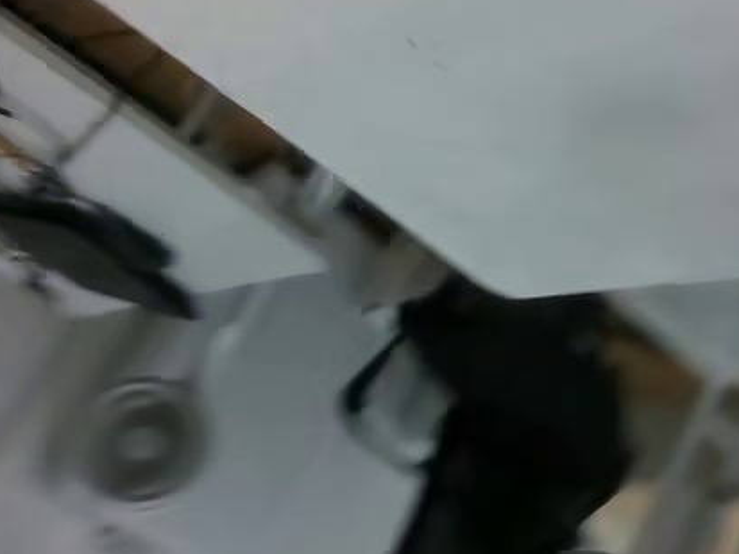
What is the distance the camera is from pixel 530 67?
21.45 inches

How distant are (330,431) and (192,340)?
430 millimetres

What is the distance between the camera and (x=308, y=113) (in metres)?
0.738

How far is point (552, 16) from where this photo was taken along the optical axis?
1.634 ft

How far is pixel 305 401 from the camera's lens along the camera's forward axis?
2881 millimetres

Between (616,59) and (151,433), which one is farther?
(151,433)

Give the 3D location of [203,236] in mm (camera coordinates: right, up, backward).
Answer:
(-228, 55, -1522)

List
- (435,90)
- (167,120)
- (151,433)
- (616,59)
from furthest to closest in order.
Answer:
(151,433)
(167,120)
(435,90)
(616,59)

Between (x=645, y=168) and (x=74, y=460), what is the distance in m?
2.422

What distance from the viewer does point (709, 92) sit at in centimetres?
48.4

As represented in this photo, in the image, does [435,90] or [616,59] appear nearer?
[616,59]

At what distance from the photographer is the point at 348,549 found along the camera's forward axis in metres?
2.808

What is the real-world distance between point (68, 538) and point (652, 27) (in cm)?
252.8

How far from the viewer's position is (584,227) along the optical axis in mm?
659

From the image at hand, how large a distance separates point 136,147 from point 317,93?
69.0 centimetres

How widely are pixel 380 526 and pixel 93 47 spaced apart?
71.93 inches

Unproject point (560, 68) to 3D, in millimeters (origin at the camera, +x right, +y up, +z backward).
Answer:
(93, 101, -531)

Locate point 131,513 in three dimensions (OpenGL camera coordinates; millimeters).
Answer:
(-593, -595, -2750)

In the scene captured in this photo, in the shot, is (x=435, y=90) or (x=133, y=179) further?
(x=133, y=179)

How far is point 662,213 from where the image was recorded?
1.948 feet

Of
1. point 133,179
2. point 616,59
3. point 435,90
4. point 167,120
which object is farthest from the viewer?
point 133,179

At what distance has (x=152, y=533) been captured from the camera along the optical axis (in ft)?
9.016

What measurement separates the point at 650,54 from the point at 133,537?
97.70 inches
